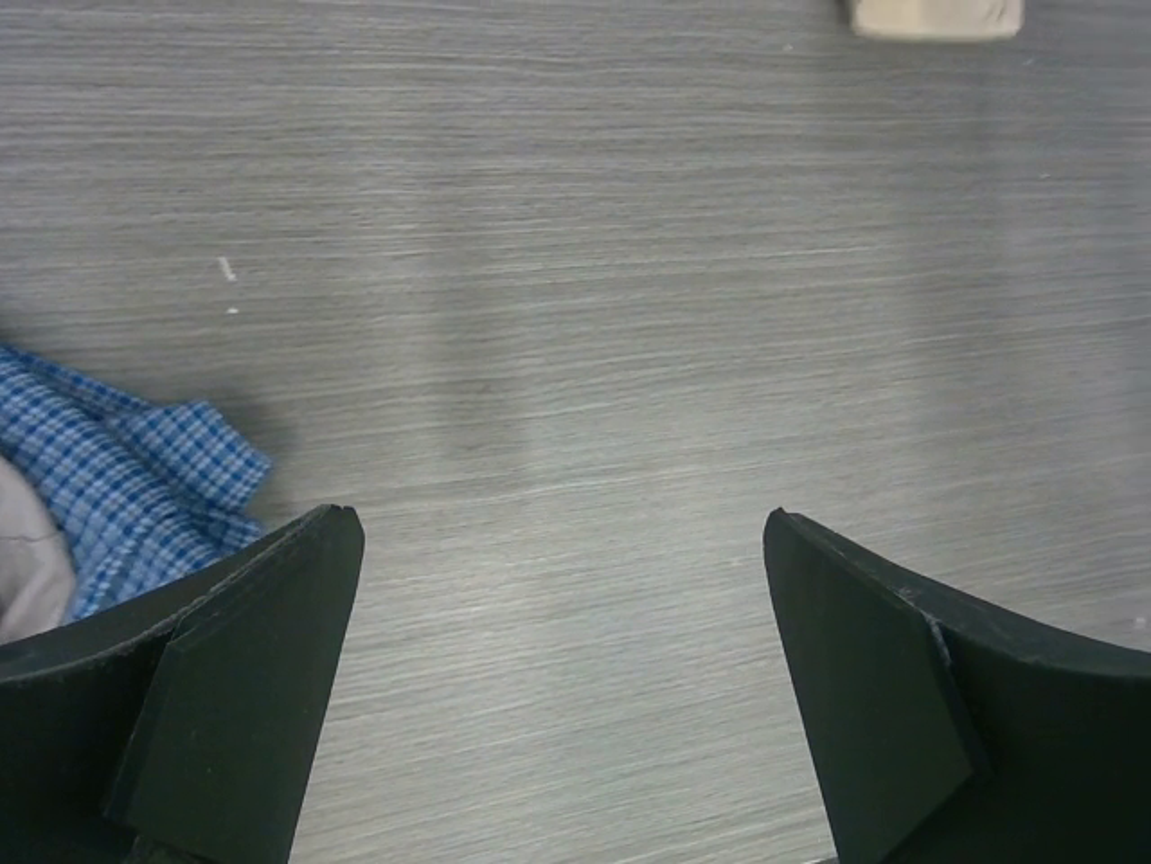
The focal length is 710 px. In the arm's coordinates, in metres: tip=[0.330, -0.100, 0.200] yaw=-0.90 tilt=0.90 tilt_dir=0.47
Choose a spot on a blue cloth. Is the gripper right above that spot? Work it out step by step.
Blue cloth: pixel (146, 486)
Going straight down, the gripper lands at: (467, 474)
Error right in the image ≈ -0.122 m
Error up in the image ≈ 0.000 m
Image right, in the arm's axes = (cos(yaw), sin(yaw)) = (cos(-0.90), sin(-0.90)) = (0.622, -0.783)
Image up, in the arm's axes = (-sin(yaw), cos(yaw)) = (0.783, 0.622)
Move = error right × image right + error up × image up = -0.122 × (0.622, -0.783) + 0.000 × (0.783, 0.622) = (-0.076, 0.096) m
Target = tip + move = (0.330, -0.100) + (-0.076, 0.096) = (0.254, -0.004) m
Distance to move = √((-0.076)² + 0.096²) = 0.122 m
Lined up (within 0.02 m)? 0.122 ≥ 0.02, so no
